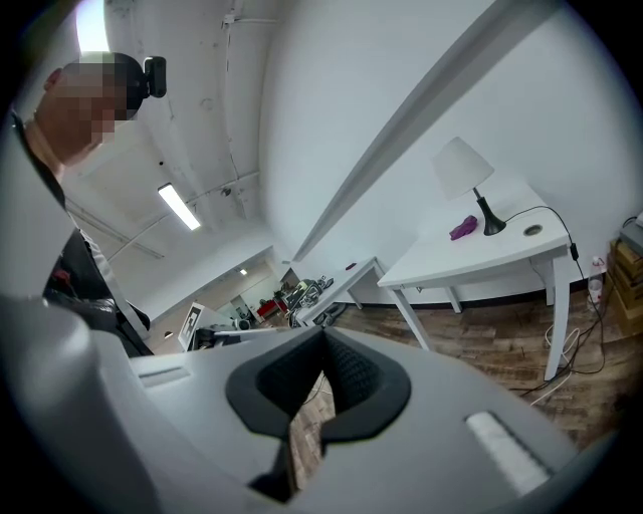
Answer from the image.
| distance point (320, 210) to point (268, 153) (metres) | 1.25 |
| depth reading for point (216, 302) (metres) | 4.44 |
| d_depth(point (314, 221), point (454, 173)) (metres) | 1.47 |
